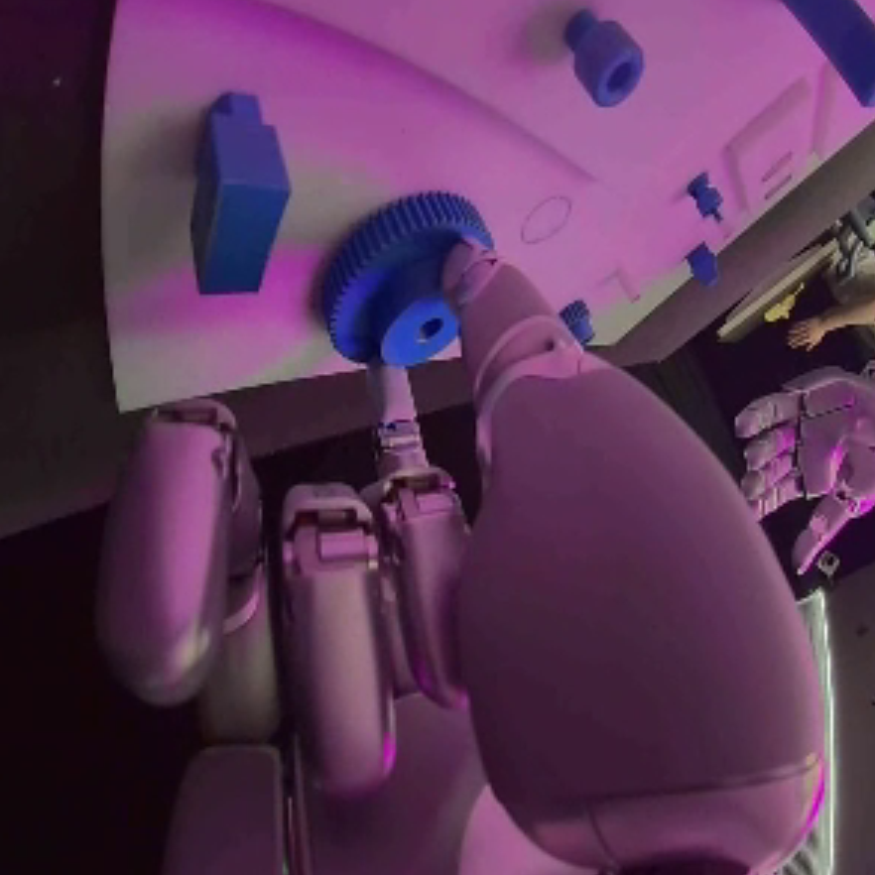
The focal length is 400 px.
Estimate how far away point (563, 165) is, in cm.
12.4
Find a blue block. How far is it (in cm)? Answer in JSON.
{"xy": [245, 191], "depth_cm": 4.9}
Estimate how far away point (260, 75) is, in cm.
5.4
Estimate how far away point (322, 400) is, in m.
0.185
